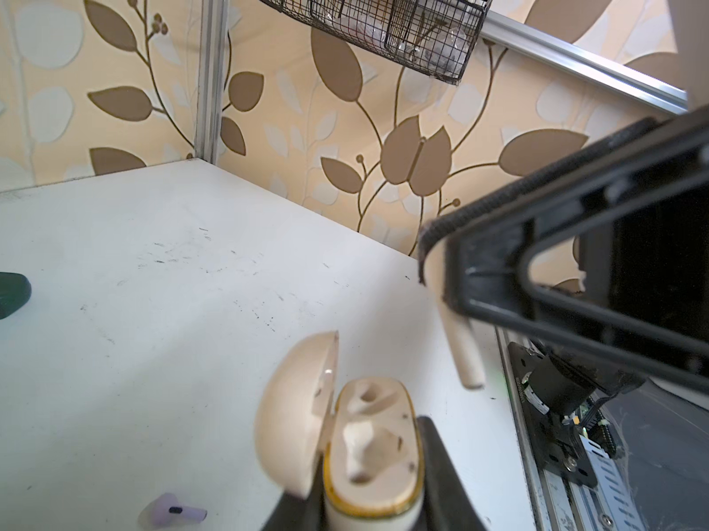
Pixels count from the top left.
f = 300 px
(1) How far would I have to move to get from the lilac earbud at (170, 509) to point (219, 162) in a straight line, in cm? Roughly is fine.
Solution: 72 centimetres.
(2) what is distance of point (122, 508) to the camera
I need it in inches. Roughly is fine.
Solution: 8 inches.
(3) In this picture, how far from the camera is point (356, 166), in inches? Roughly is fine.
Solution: 26 inches.
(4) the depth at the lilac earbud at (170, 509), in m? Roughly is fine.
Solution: 0.20 metres.
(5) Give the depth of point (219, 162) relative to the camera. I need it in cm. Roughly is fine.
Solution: 76 centimetres.
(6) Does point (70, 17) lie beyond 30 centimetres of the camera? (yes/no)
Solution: Yes.
